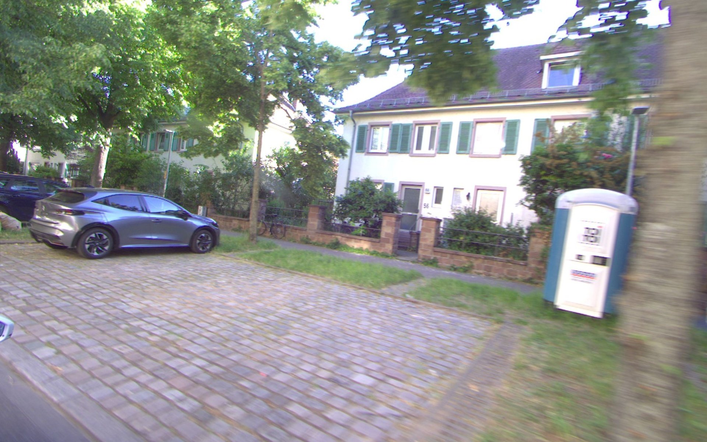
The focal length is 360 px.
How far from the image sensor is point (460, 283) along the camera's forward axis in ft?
27.5

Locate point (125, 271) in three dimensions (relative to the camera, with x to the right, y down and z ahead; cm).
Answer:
(-426, 73, 673)

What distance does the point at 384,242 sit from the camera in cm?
1303

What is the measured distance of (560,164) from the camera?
9.60m

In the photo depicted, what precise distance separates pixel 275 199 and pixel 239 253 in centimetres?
736

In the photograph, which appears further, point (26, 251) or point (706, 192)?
point (26, 251)

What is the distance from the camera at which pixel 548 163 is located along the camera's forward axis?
943 centimetres

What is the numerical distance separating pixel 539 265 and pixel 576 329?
16.5ft

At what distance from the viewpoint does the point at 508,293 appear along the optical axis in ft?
26.0

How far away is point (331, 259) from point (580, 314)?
6199 millimetres

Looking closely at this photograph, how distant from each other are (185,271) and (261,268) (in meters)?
1.75

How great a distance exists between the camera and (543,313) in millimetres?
6672

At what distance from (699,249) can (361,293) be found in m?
5.77

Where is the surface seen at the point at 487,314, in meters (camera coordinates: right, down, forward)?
(2.35, 1.43, 6.46)

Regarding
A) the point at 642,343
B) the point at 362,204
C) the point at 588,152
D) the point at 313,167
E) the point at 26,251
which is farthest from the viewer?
the point at 362,204

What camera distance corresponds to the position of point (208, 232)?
32.1ft

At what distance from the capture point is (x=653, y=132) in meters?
1.98

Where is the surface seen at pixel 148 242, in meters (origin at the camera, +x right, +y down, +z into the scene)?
(-4.77, 0.27, 8.41)

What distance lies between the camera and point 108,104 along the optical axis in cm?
1740

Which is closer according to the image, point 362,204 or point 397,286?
point 397,286

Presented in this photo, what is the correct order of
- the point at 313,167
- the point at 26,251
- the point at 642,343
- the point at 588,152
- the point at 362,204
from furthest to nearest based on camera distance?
the point at 362,204
the point at 313,167
the point at 26,251
the point at 642,343
the point at 588,152

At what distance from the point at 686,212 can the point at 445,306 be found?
510cm
